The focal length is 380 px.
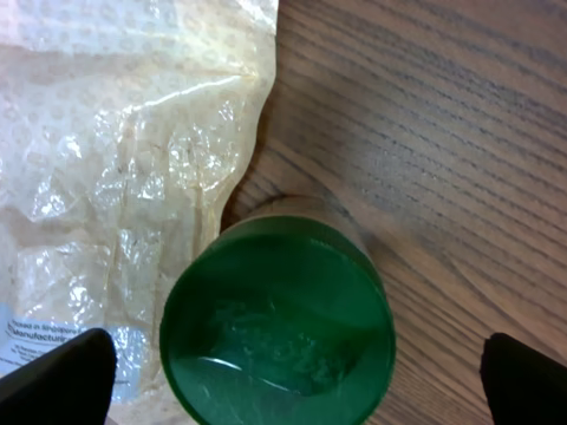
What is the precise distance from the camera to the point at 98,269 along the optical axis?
0.557 feet

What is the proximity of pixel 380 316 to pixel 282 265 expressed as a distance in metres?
0.030

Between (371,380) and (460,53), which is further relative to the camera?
(460,53)

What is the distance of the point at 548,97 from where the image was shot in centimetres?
16.5

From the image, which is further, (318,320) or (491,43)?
(491,43)

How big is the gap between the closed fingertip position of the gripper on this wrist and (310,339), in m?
0.008

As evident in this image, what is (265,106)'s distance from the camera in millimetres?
179

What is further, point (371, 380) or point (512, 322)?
point (512, 322)

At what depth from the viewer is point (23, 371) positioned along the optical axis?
7.3cm

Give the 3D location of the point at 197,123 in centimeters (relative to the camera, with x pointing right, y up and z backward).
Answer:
(-3.6, 3.8, -16.4)

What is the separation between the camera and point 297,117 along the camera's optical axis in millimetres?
179

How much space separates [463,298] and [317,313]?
0.114 meters

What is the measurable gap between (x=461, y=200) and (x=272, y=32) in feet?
0.368

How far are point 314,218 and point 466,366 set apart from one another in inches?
4.93

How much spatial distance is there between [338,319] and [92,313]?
11.9cm

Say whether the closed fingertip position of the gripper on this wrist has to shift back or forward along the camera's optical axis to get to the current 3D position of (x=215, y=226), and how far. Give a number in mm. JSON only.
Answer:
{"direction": "forward", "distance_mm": 81}

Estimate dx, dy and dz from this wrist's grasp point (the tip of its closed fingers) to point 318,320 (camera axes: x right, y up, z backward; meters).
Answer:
(0.004, 0.006, -0.007)

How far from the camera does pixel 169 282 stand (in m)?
0.174

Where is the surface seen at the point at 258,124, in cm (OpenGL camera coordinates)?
(-1.2, 4.1, -18.1)

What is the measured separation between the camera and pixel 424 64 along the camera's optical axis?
0.555 ft

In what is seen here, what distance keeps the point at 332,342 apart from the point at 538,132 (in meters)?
0.142

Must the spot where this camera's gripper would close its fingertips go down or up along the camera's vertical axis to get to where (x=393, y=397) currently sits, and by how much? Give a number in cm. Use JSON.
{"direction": "down", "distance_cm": 6.0}

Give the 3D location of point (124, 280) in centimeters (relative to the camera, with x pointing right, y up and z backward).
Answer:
(-6.9, -3.0, -17.1)

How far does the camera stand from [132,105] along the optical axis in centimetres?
16.5

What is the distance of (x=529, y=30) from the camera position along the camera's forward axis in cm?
16.2
